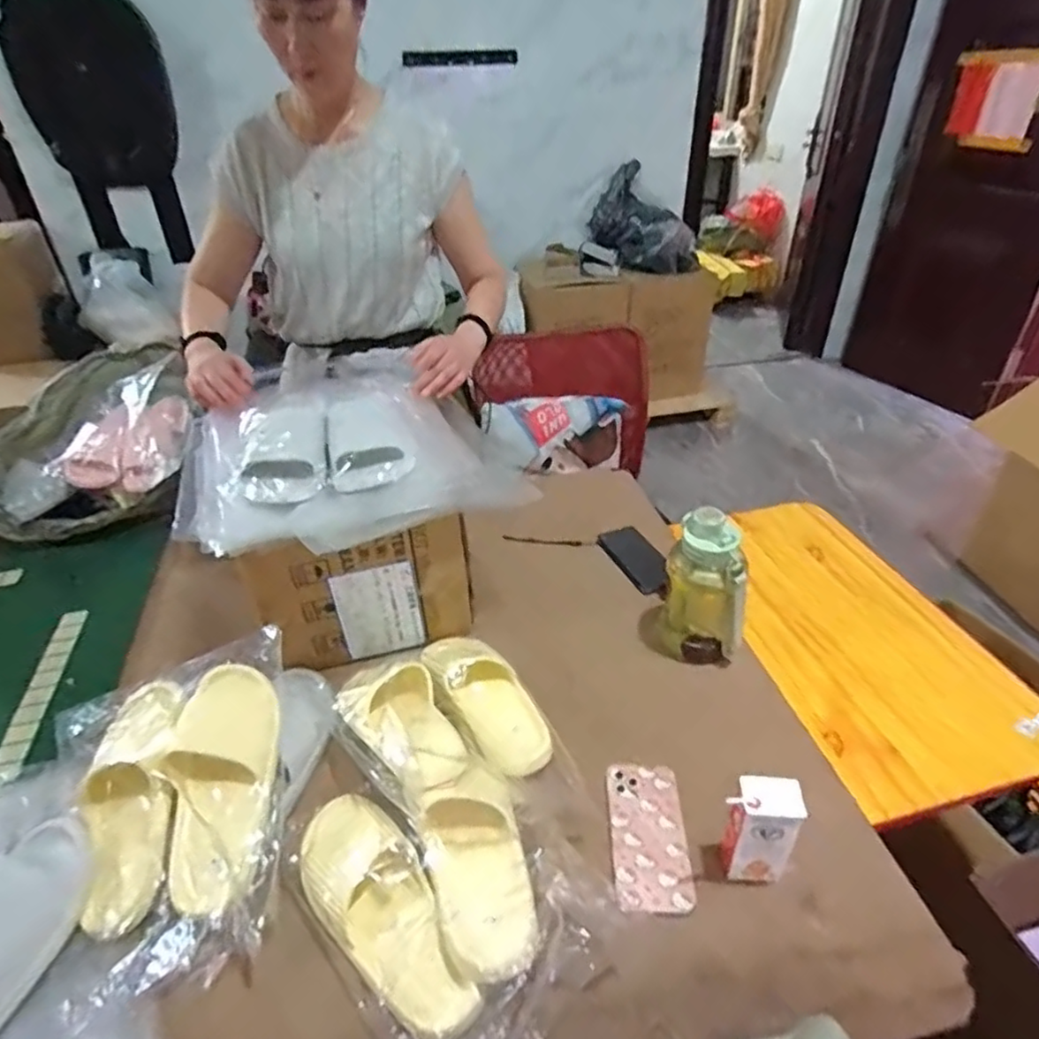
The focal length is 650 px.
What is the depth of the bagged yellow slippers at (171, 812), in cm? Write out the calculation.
Edge pixels: (270, 628), (99, 995)
Physical span across the line of sight ≈ 44.6 cm
Span in pixels = √((270 − 99)² + (995 − 628)²) = 405 px
Depth = focal length × physical span ÷ span in pixels = 650 × 44.6 ÷ 405 = 71.6 cm
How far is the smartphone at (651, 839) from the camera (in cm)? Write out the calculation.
Edge pixels: (640, 765), (656, 914)
Physical span across the line of sight ≈ 16.7 cm
Span in pixels = √((656 − 640)² + (914 − 765)²) = 150 px
Depth = focal length × physical span ÷ span in pixels = 650 × 16.7 ÷ 150 = 72.4 cm
